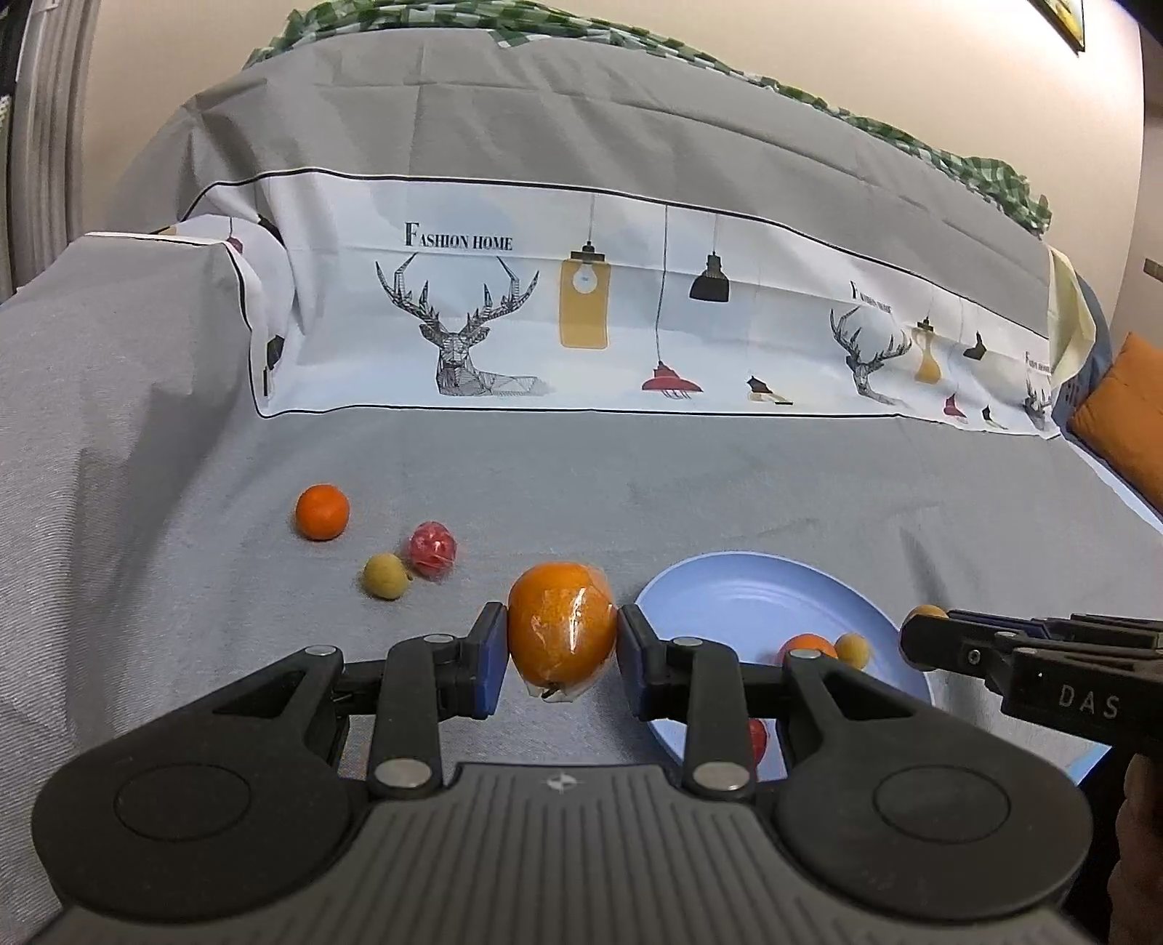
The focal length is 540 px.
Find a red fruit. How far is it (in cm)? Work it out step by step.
Location: (429, 546)
Edge pixels: (432, 521), (432, 578)
Size in pixels = 578 - 521 = 57 px
Physical size ≈ 3.5 cm
Distance = focal length * physical size / size in pixels = 540 * 3.5 / 57 = 33.2 cm
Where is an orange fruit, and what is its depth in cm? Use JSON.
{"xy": [320, 509], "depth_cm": 32.7}
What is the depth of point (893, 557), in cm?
41.9
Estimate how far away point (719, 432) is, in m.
0.56
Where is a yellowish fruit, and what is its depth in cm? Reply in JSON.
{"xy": [385, 576], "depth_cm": 29.7}
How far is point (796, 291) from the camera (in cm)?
67.8
